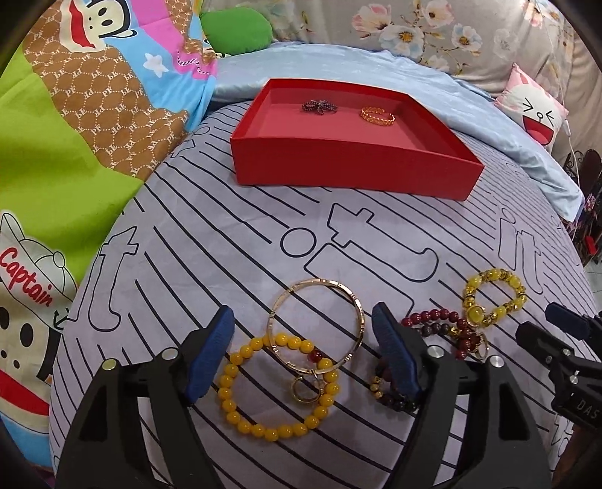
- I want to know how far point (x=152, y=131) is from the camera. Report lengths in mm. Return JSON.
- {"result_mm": 255}
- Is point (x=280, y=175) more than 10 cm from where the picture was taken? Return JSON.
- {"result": true}
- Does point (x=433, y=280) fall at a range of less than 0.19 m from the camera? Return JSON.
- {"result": true}
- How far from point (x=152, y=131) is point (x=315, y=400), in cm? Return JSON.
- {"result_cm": 36.5}
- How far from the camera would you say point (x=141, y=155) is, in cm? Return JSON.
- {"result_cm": 23.2}
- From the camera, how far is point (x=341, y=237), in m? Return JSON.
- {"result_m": 0.170}
